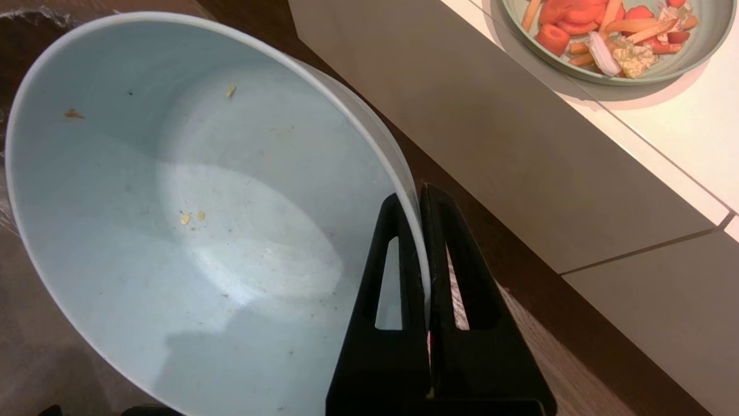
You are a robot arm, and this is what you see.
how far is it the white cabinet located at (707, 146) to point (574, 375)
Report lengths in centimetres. 47.1 centimetres
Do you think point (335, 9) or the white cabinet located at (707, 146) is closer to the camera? the white cabinet located at (707, 146)
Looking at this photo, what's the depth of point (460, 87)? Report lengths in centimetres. 43.6 centimetres
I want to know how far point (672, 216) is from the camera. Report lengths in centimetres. 33.0 centimetres
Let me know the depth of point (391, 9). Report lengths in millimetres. 432 millimetres
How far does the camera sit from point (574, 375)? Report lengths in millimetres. 651 millimetres
